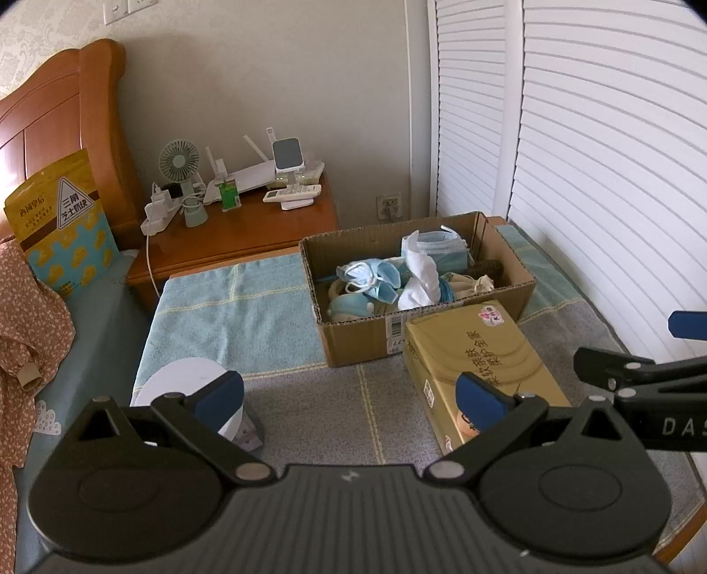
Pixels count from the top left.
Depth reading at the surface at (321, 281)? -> 0.396 m.
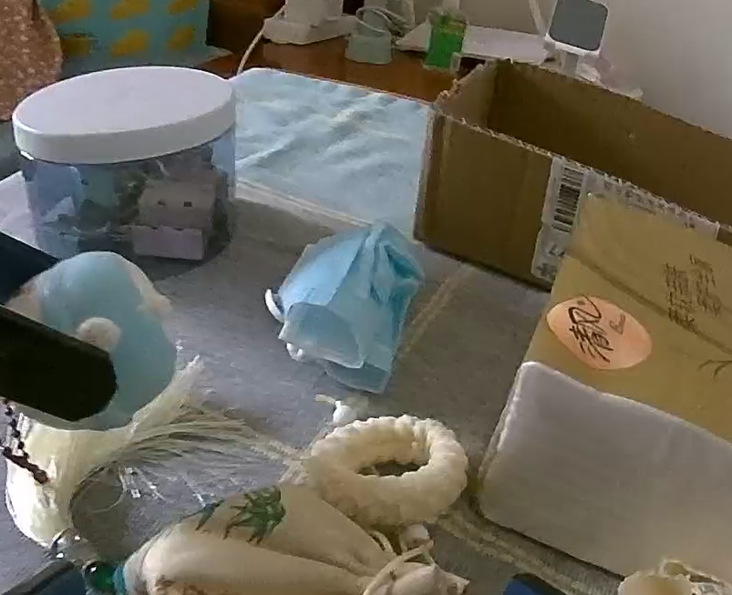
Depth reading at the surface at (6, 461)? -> 0.186 m.
